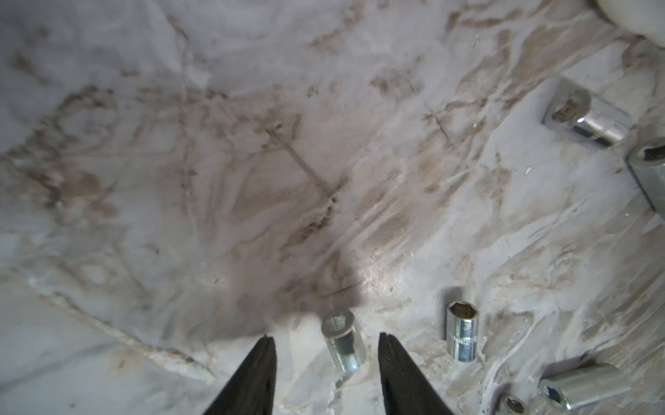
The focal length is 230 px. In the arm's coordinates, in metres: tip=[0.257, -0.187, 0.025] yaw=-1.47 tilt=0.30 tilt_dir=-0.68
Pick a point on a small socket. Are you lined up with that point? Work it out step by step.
Small socket: at (344, 341)
Where the gripper would land: (327, 342)
Offset right in the picture ≈ 0.006 m
Offset up in the picture ≈ 0.000 m
Picture right, in the arm's axes = (cos(yaw), sin(yaw)) = (cos(-1.47), sin(-1.47)) = (0.101, -0.995)
Picture up, in the arm's axes = (-sin(yaw), cos(yaw)) = (0.995, 0.101)
Move = offset right · picture right + offset up · picture up = 0.006 · (0.101, -0.995) + 0.000 · (0.995, 0.101) = (0.001, -0.006) m
Target = tip + move = (0.257, -0.187) + (0.001, -0.006) = (0.258, -0.193) m
Distance to move = √(0.001² + (-0.006)²) = 0.006 m
Lined up (within 0.02 m)? 0.006 < 0.02, so yes
